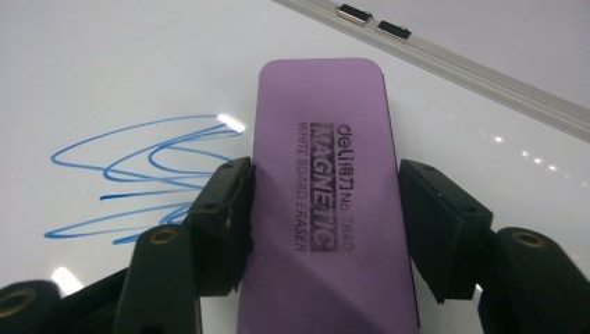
Depth estimate for the purple whiteboard eraser at column 327, row 194, please. Measure in cm.
8.9 cm
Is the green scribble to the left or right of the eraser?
Left, but the scribble is blue.
Tell me how far into the scene the point at column 127, row 77 sits, measured from the camera. Measure in cm.
16.1 cm
Depth comparison between the point at column 138, row 85 and the blue scribble at column 139, row 173: which is farther?
the point at column 138, row 85
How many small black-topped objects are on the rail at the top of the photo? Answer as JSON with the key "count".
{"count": 2}
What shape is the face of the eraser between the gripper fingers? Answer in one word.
Rectangular
distance from the blue scribble at column 139, row 173 to the purple whiteboard eraser at column 327, row 194? Measure in cm.
9.2 cm
